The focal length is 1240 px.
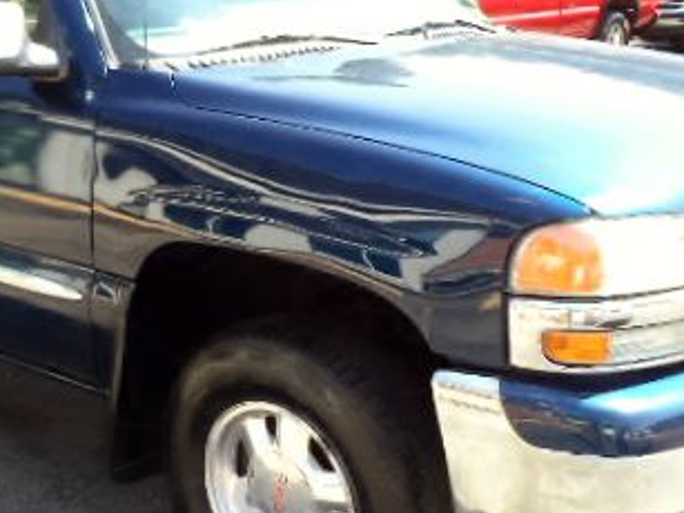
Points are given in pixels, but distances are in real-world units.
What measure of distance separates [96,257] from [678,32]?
1387 cm

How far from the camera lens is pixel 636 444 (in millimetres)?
2406

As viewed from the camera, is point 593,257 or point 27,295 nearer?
point 593,257

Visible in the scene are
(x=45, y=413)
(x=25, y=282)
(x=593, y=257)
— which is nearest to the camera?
(x=593, y=257)

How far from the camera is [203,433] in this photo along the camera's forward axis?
9.91 feet

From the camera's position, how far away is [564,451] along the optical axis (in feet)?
7.90

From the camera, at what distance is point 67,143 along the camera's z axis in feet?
10.3

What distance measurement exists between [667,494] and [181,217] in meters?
1.21

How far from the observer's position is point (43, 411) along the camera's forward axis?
173 inches

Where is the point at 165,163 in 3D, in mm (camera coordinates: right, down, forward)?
(-417, -220, 2922)

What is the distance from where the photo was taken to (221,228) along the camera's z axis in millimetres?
2820

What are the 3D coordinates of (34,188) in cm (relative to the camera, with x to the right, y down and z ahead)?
(-81, -18, 323)

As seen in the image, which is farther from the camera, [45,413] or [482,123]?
[45,413]

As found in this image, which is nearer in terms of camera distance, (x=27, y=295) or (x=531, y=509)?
(x=531, y=509)

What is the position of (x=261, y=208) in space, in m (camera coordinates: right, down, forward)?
(-0.18, -0.11, 2.74)

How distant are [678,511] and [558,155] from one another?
0.74 m

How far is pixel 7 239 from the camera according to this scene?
11.0 ft

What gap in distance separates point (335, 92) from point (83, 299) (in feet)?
2.85

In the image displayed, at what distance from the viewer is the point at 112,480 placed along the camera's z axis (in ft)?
11.6

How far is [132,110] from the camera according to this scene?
3.00m

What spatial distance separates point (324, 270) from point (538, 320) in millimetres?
489

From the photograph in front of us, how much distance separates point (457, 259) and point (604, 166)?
0.36 meters

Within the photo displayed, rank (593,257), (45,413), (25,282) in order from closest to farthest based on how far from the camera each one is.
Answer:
(593,257)
(25,282)
(45,413)
